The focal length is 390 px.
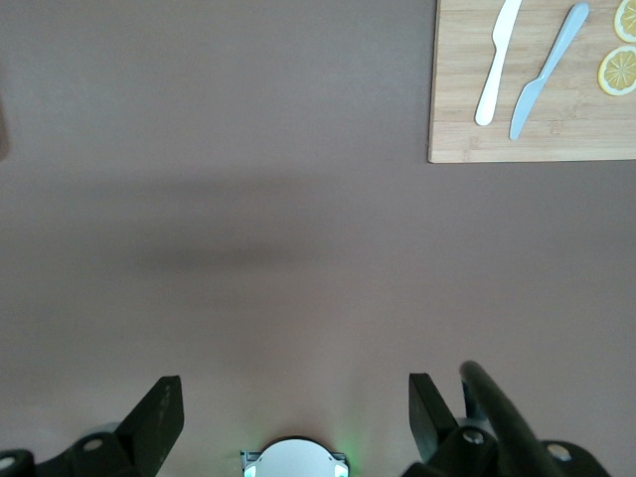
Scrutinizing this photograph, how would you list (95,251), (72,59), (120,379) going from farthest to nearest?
(120,379) → (95,251) → (72,59)

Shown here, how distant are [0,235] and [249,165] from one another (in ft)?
1.286

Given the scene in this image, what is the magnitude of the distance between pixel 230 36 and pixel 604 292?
2.192 feet

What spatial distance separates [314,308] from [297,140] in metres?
0.257

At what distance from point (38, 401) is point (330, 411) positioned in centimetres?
50.5

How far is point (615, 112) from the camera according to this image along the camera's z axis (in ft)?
1.671

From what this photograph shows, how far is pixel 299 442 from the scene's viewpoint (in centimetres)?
67.7

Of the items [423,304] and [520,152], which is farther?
[423,304]

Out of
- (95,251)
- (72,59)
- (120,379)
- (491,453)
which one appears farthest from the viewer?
(120,379)

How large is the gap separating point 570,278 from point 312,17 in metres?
0.535

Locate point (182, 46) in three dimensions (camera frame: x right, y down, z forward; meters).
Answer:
(-0.179, -0.251, 0.494)

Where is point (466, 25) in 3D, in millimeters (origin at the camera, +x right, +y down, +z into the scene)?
(182, -267, 474)

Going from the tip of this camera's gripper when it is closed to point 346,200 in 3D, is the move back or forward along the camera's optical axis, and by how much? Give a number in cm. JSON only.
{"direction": "forward", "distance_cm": 39.0}

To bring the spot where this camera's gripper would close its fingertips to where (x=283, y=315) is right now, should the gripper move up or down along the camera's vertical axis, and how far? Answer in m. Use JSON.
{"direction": "down", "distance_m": 0.059}

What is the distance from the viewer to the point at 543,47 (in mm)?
484

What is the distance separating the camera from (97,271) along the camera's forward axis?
586 mm

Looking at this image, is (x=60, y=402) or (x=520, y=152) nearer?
(x=520, y=152)

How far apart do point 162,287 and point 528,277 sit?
565 mm

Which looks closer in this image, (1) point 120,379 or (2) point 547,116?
(2) point 547,116

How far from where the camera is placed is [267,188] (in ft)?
1.801

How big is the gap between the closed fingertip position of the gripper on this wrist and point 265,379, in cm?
51.6

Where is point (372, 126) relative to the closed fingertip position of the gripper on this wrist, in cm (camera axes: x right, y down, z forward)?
(8.1, -21.4, 36.0)

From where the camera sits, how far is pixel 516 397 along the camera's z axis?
0.655m

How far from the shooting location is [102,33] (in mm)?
489

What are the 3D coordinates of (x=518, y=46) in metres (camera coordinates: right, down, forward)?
(0.251, -0.246, 0.483)

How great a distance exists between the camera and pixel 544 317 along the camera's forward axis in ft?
2.002

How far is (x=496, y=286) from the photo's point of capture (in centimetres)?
59.4
